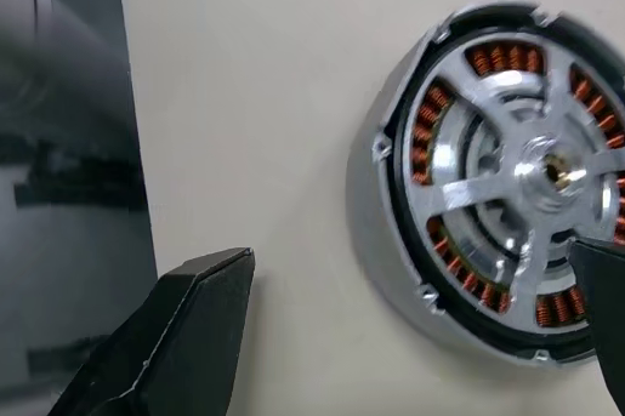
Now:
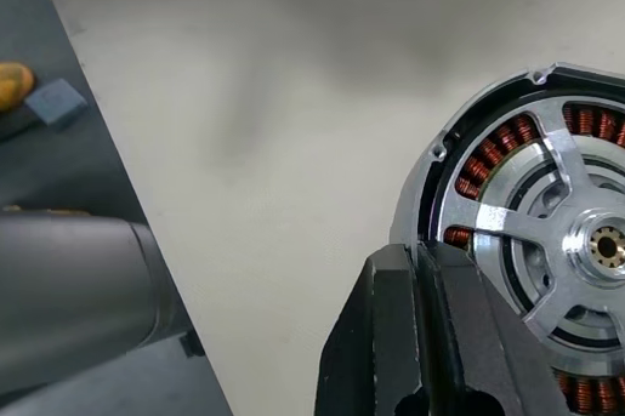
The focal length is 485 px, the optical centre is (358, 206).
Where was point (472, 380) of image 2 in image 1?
on the gripper
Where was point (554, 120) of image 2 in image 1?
moved
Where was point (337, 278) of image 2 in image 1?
[293, 0]
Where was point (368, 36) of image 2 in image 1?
out of view
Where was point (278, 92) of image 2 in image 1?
out of view
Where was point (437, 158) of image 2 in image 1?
moved
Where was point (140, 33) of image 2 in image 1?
out of view
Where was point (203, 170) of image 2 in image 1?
out of view
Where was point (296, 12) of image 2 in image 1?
out of view
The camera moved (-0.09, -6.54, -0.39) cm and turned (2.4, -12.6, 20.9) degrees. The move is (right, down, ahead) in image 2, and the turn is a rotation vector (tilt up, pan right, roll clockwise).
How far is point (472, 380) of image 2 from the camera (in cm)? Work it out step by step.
In image 1: it moves with the camera, so can't triangulate
Depth ≈ 6.2 cm
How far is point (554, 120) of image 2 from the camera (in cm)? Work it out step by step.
In image 1: it moved, so can't triangulate
Depth ≈ 10.7 cm
